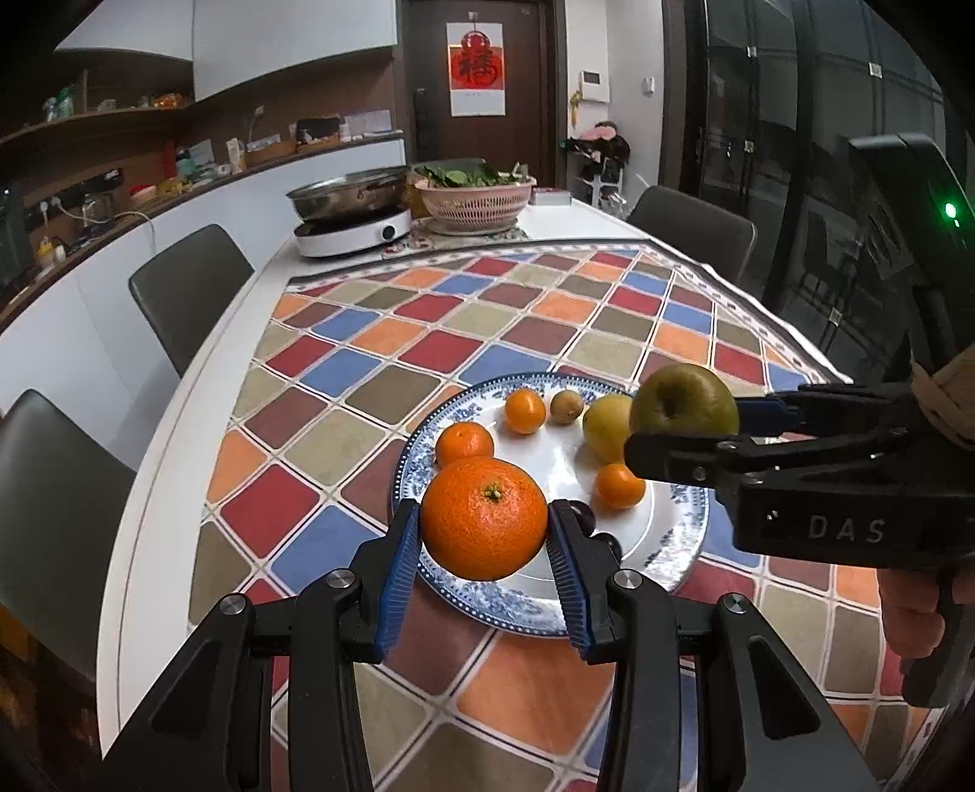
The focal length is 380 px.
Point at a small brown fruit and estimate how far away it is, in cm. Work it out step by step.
Pixel: (565, 407)
Edge pixels: (553, 420), (578, 394)
Apparent size = sqrt((578 - 553)^2 + (420 - 394)^2) = 36 px
True size ≈ 2.9 cm
Distance = focal length * true size / apparent size = 380 * 2.9 / 36 = 30.6 cm
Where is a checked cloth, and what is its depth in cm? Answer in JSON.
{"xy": [537, 329], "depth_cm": 40.6}
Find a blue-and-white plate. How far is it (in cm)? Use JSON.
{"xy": [686, 539], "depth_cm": 20.2}
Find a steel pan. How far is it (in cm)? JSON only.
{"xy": [351, 210], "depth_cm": 58.7}
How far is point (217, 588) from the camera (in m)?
0.19
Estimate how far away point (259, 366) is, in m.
0.38
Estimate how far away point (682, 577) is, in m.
0.18
